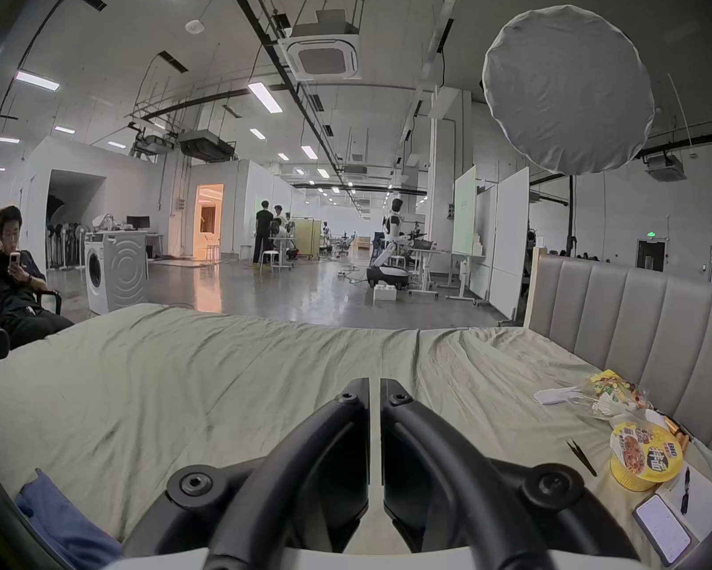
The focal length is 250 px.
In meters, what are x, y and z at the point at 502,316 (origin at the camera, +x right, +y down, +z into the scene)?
(1.858, 0.418, 2.818)

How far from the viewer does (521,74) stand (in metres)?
0.63

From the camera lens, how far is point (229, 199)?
6529 mm

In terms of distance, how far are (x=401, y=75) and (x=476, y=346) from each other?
6.45 metres

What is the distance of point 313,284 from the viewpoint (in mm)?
4453

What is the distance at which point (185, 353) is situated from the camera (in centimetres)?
63.3

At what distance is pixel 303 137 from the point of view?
21.867ft

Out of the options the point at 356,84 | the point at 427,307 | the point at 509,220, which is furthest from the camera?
the point at 356,84

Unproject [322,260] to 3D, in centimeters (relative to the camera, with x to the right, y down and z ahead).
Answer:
(-100.2, -71.6, 738.9)

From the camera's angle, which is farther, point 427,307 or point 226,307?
point 427,307

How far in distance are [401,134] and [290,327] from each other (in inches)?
310.64

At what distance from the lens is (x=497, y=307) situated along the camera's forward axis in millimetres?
2847

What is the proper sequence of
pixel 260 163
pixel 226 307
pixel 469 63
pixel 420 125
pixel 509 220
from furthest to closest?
pixel 260 163
pixel 420 125
pixel 469 63
pixel 226 307
pixel 509 220

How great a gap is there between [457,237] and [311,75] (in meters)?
3.55

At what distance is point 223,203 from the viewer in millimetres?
6555

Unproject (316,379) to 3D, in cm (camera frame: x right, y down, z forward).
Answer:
(-10.1, 23.7, 60.0)

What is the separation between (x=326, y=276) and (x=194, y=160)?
6113 mm

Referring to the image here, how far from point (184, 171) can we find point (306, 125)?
4.10 metres

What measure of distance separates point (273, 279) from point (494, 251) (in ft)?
12.75

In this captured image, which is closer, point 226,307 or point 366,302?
point 226,307

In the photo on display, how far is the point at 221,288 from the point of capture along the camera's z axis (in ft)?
12.20

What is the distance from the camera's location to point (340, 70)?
8.736 ft

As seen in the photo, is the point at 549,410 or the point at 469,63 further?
the point at 469,63
